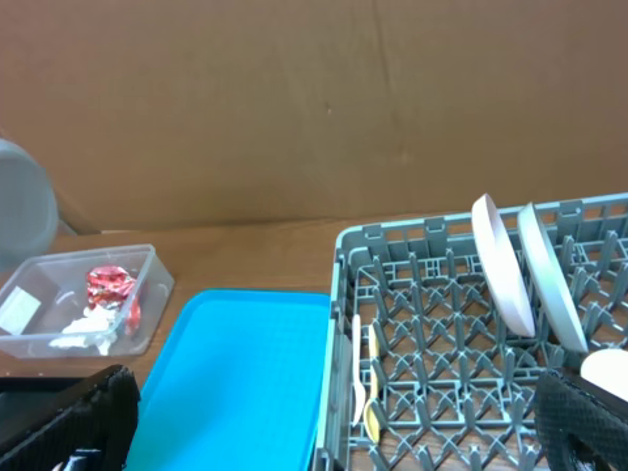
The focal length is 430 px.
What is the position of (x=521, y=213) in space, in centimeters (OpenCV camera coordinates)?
(23.4, -2.4, 46.7)

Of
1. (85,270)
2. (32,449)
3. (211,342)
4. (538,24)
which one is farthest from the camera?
(85,270)

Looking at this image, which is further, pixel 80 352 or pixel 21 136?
pixel 21 136

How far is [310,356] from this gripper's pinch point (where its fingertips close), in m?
0.576

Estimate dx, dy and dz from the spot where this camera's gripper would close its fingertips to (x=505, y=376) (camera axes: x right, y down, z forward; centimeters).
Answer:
(23.9, 14.4, 43.1)

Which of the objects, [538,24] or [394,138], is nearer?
[538,24]

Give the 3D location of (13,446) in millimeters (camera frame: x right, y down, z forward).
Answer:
(-43, 30, 63)

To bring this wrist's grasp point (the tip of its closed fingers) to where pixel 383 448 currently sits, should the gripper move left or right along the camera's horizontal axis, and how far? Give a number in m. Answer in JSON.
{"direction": "right", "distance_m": 0.084}

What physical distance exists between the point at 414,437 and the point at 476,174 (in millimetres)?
420

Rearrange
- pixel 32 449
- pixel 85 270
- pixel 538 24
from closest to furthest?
pixel 32 449, pixel 538 24, pixel 85 270

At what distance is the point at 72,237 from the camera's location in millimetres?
1104

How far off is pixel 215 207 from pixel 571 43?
2.251ft

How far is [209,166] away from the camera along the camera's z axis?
82.0cm

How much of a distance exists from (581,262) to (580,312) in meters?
0.080

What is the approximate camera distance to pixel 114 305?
2.662 ft

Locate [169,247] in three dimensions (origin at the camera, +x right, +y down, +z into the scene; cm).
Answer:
(-31.3, 2.7, 94.0)

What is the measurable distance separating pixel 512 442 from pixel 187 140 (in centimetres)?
69.0

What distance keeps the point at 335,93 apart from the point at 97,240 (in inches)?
28.88

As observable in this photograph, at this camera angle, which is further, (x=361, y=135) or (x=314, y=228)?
(x=314, y=228)

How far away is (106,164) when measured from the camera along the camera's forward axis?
0.890 metres

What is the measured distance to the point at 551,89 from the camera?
21.98 inches

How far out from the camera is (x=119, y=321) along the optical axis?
0.688 meters

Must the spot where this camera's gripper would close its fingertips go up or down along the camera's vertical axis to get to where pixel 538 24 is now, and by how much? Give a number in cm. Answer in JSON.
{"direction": "up", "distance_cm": 29.3}

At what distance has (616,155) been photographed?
607 millimetres

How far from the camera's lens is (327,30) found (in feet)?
1.866

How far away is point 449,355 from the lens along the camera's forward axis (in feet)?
1.883

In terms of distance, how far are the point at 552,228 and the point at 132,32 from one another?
68.7cm
